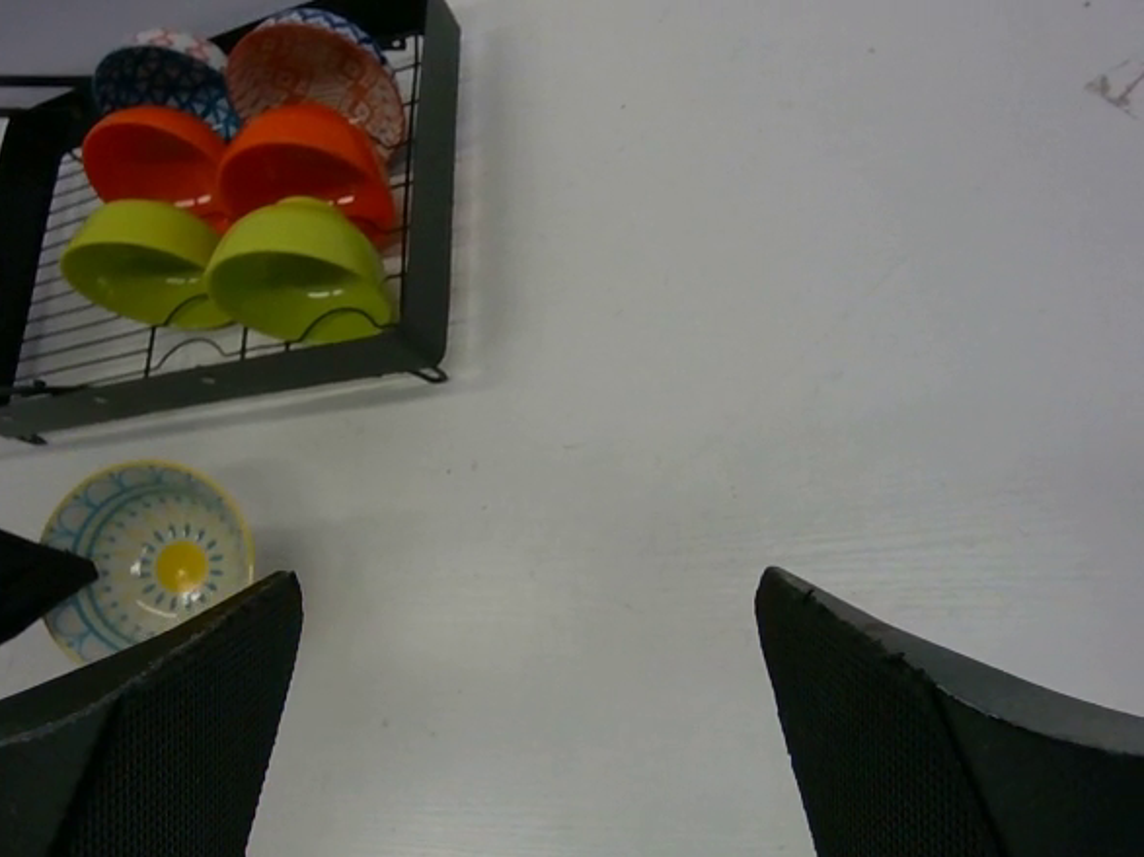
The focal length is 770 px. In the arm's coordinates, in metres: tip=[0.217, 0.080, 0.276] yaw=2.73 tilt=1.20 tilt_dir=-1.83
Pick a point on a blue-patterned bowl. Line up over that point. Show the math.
Blue-patterned bowl: at (166, 540)
Spot straight below the gripper: (723, 660)
Offset right in the picture ≈ -0.315 m
Offset up in the picture ≈ 0.073 m
Picture right, in the arm's axes = (cos(yaw), sin(yaw)) = (cos(2.73), sin(2.73)) = (-0.916, 0.400)
Picture up, in the arm's axes = (-sin(yaw), cos(yaw)) = (-0.400, -0.916)
Move = offset right × picture right + offset up × picture up = -0.315 × (-0.916, 0.400) + 0.073 × (-0.400, -0.916) = (0.259, -0.193) m
Target = tip + move = (0.217, 0.080) + (0.259, -0.193) = (0.476, -0.113) m
Distance to move = √(0.259² + (-0.193)²) = 0.323 m
Lined up before moving (within 0.02 m)? 0.323 ≥ 0.02, so no
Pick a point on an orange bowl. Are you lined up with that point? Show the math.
Orange bowl: at (297, 150)
Spot straight below the gripper: (723, 660)
Offset right in the picture ≈ -0.214 m
Offset up in the picture ≈ 0.294 m
Picture right, in the arm's axes = (cos(yaw), sin(yaw)) = (cos(2.73), sin(2.73)) = (-0.916, 0.400)
Picture up, in the arm's axes = (-sin(yaw), cos(yaw)) = (-0.400, -0.916)
Move = offset right × picture right + offset up × picture up = -0.214 × (-0.916, 0.400) + 0.294 × (-0.400, -0.916) = (0.078, -0.355) m
Target = tip + move = (0.217, 0.080) + (0.078, -0.355) = (0.295, -0.275) m
Distance to move = √(0.078² + (-0.355)²) = 0.363 m
Lined up (within 0.02 m)? 0.363 ≥ 0.02, so no
